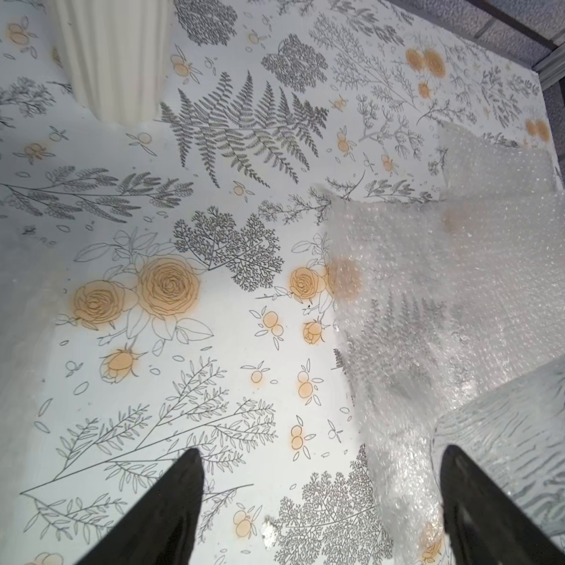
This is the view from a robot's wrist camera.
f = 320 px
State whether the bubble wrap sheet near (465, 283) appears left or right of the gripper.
Right, as far as I can tell.

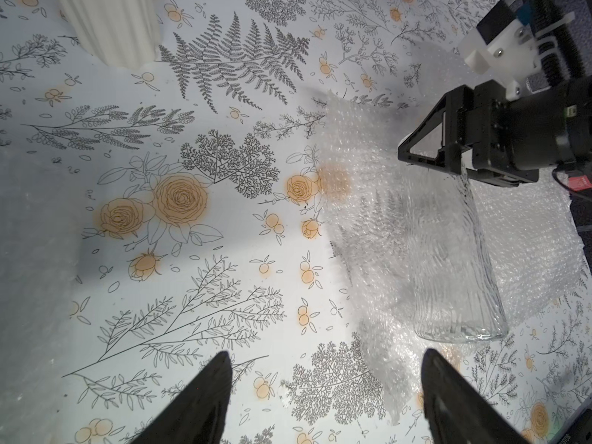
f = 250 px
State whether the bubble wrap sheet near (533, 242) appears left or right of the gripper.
Right, as far as I can tell.

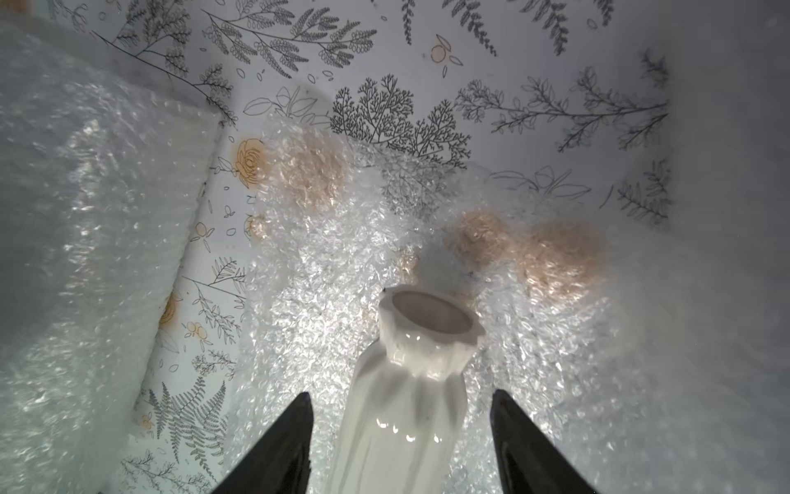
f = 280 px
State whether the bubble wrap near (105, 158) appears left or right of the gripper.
Left, as far as I can tell.

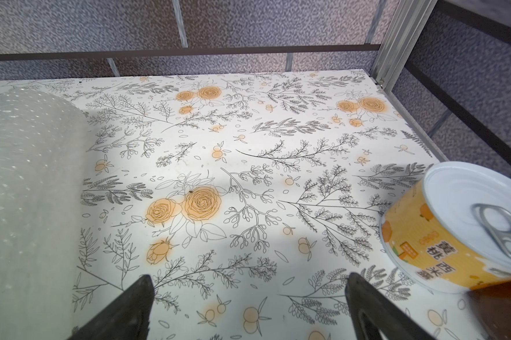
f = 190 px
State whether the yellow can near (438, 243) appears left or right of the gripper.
Right, as far as I can tell.

